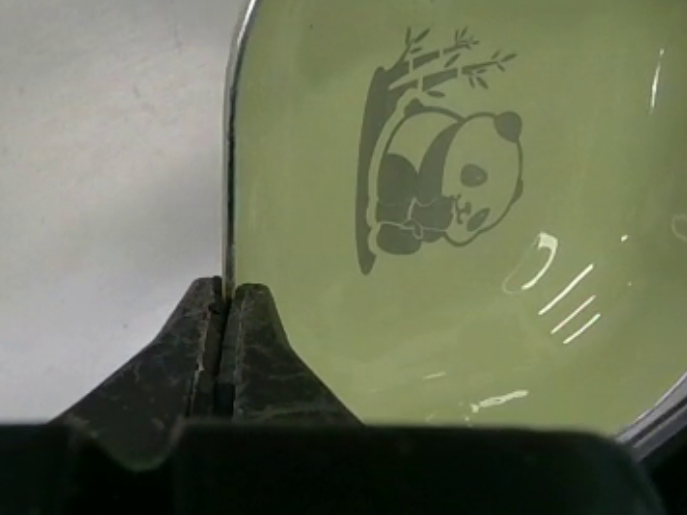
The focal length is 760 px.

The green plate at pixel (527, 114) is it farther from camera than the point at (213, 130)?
No

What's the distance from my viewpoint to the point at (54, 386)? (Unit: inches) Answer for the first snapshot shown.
13.0

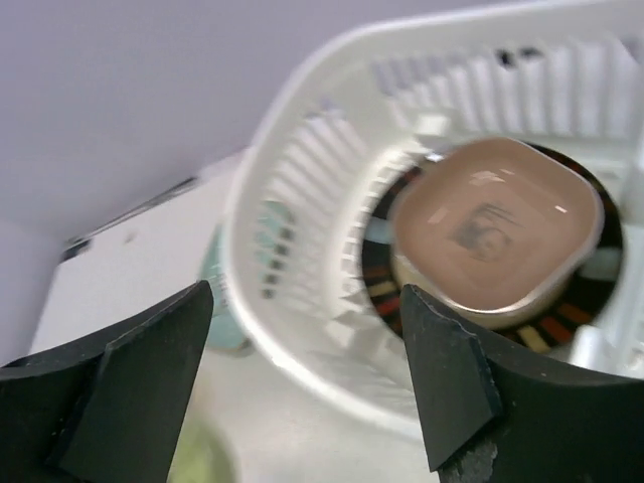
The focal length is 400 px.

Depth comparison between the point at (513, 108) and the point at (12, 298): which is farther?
point at (12, 298)

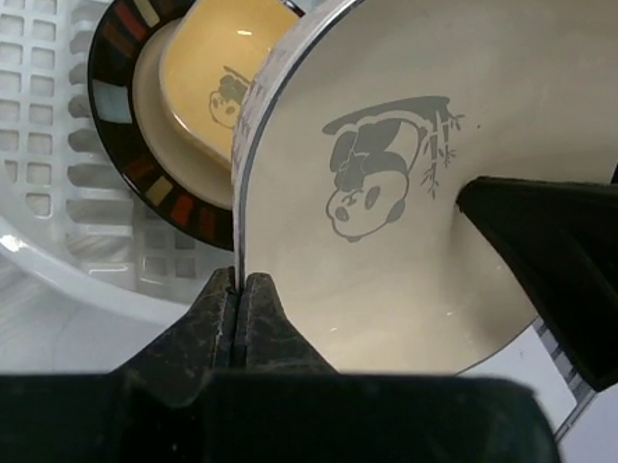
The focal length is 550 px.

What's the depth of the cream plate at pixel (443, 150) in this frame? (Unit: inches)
7.7

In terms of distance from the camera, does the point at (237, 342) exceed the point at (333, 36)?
No

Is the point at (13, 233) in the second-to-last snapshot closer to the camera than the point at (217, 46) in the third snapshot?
No

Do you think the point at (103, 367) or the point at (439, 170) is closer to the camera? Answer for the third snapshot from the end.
point at (439, 170)

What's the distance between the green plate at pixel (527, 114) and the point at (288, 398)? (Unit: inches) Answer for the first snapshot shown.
5.1

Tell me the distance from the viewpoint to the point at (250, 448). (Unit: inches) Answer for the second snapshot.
17.5

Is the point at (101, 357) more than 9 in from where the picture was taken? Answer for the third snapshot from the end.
Yes

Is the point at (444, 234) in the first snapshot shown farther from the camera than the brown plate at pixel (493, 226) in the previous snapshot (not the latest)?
No

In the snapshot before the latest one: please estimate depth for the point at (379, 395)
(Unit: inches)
10.5

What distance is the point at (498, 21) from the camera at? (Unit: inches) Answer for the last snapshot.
6.5

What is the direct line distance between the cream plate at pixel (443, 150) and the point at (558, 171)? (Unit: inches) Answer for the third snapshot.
1.8

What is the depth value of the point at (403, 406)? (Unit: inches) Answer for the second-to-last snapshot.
9.7

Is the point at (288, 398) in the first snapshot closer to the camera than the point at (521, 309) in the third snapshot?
Yes

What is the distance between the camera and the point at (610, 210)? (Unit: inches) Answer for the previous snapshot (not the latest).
12.1

